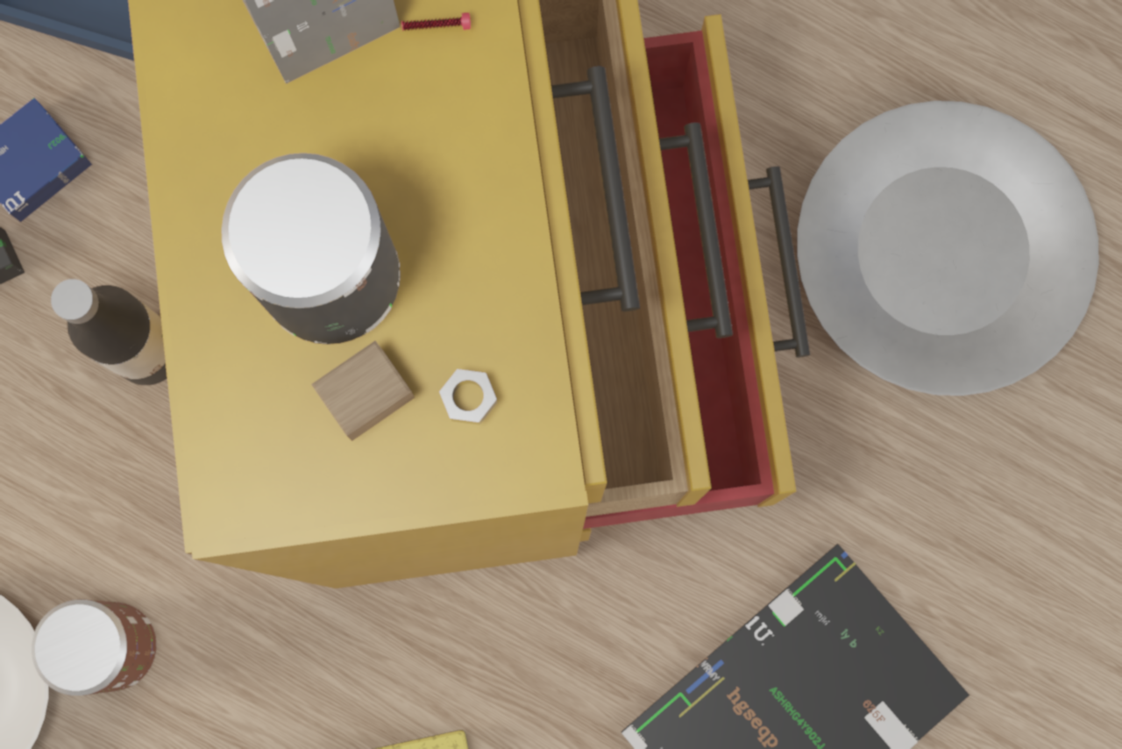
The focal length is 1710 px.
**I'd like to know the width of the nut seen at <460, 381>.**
2.5cm

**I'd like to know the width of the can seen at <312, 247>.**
7.2cm

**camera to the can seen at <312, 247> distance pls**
79.1cm

